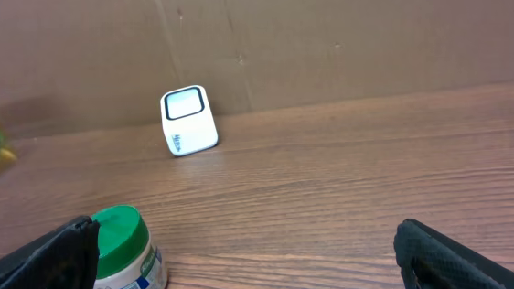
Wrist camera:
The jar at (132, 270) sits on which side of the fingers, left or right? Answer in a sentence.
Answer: To bring the tool in line with the jar at (132, 270), nudge it left.
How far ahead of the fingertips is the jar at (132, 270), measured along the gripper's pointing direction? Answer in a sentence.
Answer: In the pointing direction, the distance still to close between the jaws and the jar at (132, 270) is 4.2 inches.
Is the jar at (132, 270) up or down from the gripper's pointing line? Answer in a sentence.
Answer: In gripper coordinates, the vertical direction toward the jar at (132, 270) is down.
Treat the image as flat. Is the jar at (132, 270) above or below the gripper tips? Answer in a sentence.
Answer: The jar at (132, 270) appears below the gripper tips in the image.
